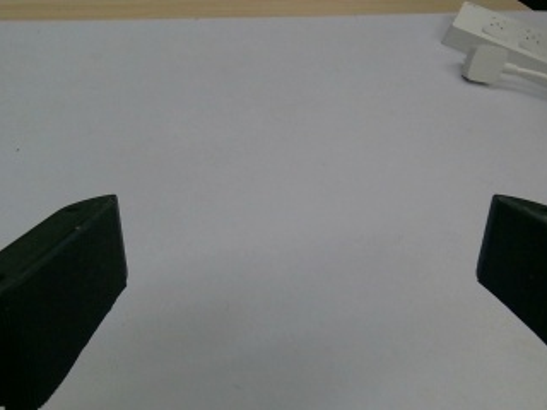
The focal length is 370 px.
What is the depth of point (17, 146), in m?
0.252
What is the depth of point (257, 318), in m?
0.205
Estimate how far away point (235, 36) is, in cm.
38.4
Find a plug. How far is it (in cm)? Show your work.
Position in the image: (486, 58)
Edge pixels: (466, 60), (503, 67)
Span in pixels = √((503 − 466)² + (67 − 60)²) = 38 px
Actual span ≈ 4.1 cm
Depth = focal length × actual span / span in pixels = 370 × 4.1 / 38 = 39.9 cm
